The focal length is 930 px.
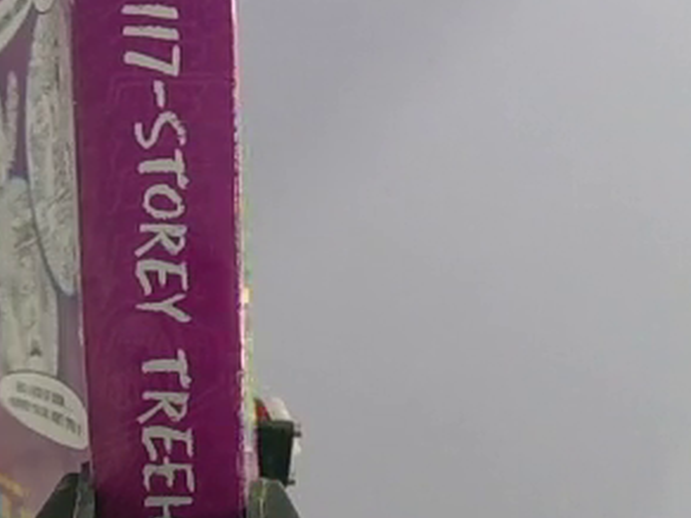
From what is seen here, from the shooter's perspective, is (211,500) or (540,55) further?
(540,55)

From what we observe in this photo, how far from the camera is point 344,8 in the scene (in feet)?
2.040

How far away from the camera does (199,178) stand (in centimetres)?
12.7

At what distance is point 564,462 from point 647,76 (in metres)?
0.288

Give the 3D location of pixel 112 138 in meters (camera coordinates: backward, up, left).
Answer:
(-0.126, 0.016, 0.032)

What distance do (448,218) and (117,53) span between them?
553mm

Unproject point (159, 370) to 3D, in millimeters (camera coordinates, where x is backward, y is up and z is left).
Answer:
(-126, -15, 26)

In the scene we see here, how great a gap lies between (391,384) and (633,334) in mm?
185

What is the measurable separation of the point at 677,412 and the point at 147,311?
69.3 cm

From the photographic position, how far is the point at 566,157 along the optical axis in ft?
2.224

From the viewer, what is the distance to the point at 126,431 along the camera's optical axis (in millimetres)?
125

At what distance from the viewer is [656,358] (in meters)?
0.732

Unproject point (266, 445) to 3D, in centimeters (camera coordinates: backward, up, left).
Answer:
(-30.6, -6.3, 2.7)

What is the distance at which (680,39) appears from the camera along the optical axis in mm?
676

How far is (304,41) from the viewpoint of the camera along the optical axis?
0.621m

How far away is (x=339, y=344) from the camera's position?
67.4 cm

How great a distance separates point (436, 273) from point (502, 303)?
5.7 cm

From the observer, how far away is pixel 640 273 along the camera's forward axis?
71.1cm

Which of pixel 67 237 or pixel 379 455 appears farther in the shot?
pixel 379 455

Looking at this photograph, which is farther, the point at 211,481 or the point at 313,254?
the point at 313,254

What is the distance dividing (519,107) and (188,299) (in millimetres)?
563
